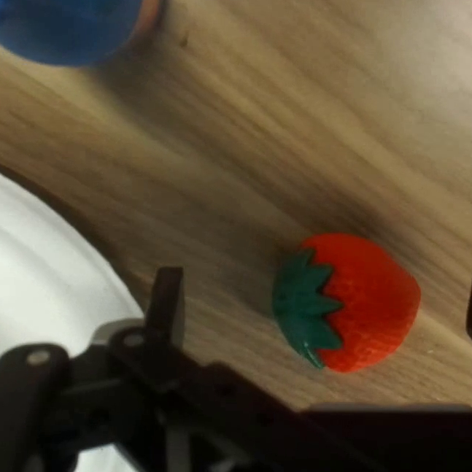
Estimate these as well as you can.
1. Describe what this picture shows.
A red toy strawberry with a green leafy top lies on a wood-grain surface, with part of a white round-edged object on the left, part of a blue object at the top left, and black gripper parts along the bottom.
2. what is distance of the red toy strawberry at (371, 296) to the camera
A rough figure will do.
6in
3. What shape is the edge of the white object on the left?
Its visible edge is curved, like part of a circle.
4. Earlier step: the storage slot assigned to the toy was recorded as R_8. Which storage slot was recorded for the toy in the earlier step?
The storage slot recorded for the toy was R_8.
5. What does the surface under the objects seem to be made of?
It seems to be wood or a wood-look material, with a visible grain.
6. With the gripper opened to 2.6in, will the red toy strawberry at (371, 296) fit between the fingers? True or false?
true
